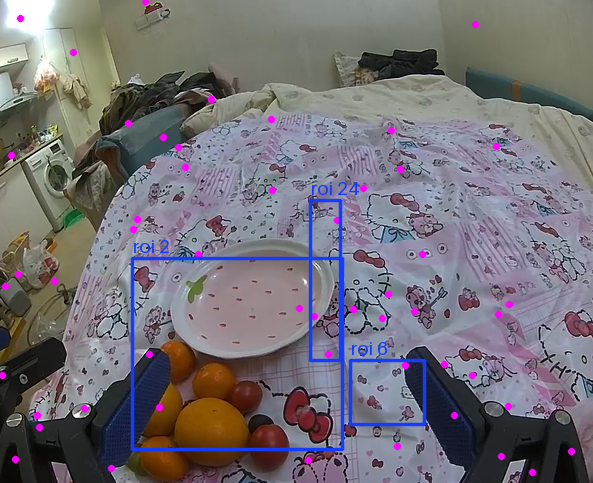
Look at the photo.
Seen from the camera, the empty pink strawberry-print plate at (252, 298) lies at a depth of 352 millimetres.
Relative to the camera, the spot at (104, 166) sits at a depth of 752 millimetres.
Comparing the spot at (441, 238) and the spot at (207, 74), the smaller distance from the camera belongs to the spot at (441, 238).
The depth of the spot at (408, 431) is 174 millimetres.
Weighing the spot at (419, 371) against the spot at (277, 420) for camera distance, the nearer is the spot at (419, 371).
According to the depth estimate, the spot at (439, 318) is 282 millimetres from the camera.
